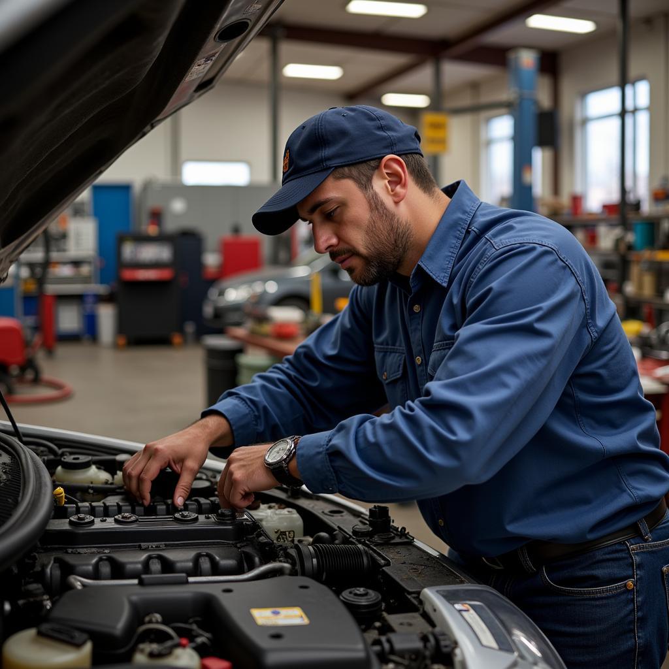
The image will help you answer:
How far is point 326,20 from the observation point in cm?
960

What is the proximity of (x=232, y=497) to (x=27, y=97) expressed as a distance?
64 centimetres

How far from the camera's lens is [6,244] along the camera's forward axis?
1368 mm

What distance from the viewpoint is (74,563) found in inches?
41.2

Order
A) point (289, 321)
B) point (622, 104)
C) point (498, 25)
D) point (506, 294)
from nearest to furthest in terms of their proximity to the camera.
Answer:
point (506, 294), point (289, 321), point (622, 104), point (498, 25)

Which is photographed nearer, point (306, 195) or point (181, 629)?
point (181, 629)

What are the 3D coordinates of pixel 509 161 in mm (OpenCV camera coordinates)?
(2883, -2850, 12883)

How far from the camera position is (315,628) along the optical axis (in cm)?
85

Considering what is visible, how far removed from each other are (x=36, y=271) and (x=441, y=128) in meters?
4.62

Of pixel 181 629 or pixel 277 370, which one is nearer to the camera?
pixel 181 629

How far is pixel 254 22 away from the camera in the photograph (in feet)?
3.89

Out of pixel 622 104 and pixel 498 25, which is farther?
pixel 498 25

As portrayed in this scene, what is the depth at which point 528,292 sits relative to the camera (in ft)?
3.59

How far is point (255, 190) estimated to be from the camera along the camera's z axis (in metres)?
10.7

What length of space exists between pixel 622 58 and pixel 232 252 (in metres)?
5.18

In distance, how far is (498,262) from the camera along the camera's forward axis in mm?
1160

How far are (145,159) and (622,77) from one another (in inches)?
310

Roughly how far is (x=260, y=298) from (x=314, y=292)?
3520 millimetres

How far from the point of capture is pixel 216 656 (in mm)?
896

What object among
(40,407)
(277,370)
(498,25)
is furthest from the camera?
(498,25)

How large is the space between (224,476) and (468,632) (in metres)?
0.46

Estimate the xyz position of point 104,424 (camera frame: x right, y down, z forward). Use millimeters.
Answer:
(-1594, 622, 5406)

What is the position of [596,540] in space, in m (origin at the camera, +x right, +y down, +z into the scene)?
(0.41, 0.33, 1.23)
